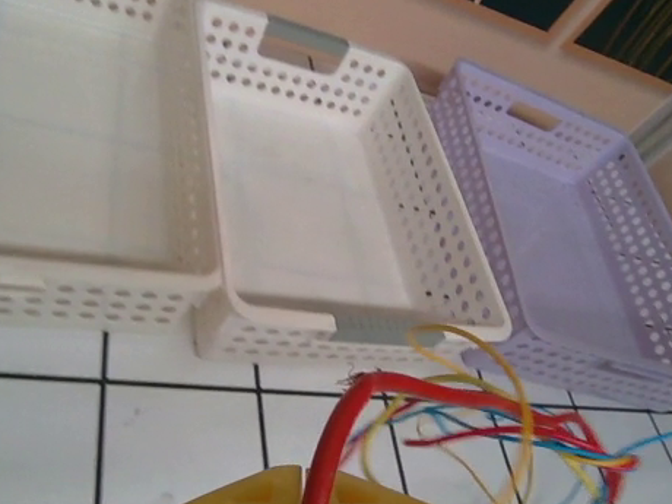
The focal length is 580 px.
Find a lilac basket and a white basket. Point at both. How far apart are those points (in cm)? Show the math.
Lilac basket: pixel (617, 320), depth ≈ 59.9 cm
White basket: pixel (349, 243), depth ≈ 49.2 cm
Difference in the image plane ≈ 30.0 cm
Depth difference = 59.9 − 49.2 = 10.7 cm
Total distance = √(difference in the image plane² + depth difference²) = √(30.0² + 10.7²) = 31.9 cm
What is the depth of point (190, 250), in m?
0.371
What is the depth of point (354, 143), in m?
0.569
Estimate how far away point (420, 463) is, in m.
0.405
